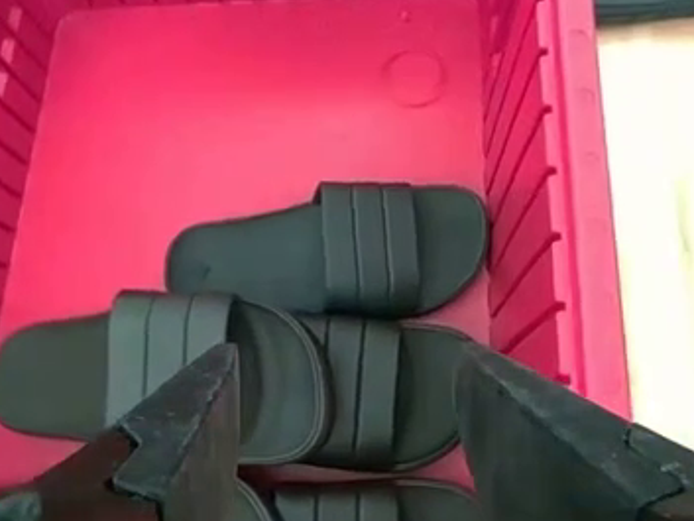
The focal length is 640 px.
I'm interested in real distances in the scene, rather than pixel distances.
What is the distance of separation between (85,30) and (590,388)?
0.532 meters

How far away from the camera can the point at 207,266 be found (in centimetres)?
47.7

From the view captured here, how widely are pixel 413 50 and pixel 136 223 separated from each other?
0.902 ft

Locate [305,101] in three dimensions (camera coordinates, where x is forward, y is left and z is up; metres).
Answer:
(0.537, 0.036, 0.135)

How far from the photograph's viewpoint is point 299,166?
0.519 metres

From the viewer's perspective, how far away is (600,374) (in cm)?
27.3

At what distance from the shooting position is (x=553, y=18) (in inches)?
12.82

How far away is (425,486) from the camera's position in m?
0.414

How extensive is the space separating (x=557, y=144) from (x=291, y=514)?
255mm

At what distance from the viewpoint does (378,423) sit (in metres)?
0.401

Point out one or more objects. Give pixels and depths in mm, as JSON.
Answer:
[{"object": "slides", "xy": [345, 459], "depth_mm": 405}]

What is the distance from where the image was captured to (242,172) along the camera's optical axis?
52.1 centimetres

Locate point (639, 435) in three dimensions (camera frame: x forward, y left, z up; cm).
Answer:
(7.4, -3.3, -2.0)

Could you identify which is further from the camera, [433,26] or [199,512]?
[433,26]

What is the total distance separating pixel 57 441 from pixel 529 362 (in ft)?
1.138

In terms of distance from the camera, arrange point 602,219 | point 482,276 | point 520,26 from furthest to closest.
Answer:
1. point 482,276
2. point 520,26
3. point 602,219

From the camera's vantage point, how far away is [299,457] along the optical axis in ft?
1.215

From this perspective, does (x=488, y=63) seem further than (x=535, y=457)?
Yes
